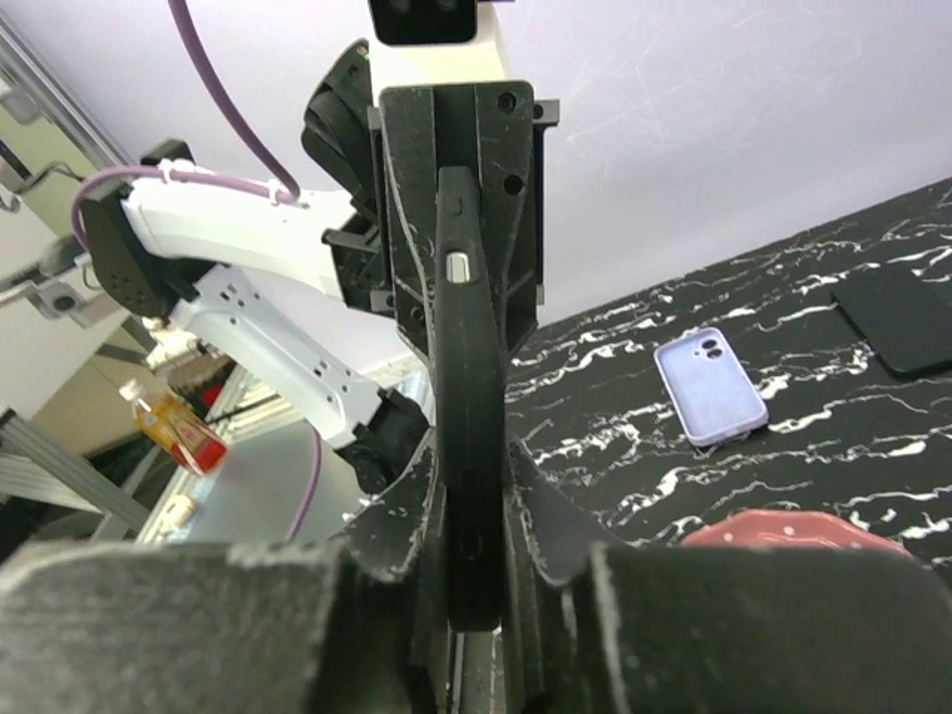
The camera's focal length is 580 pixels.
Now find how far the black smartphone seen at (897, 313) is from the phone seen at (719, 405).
188 millimeters
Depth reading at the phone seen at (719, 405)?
567 millimeters
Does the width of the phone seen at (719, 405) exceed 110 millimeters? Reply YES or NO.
NO
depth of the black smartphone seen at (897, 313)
550 millimeters
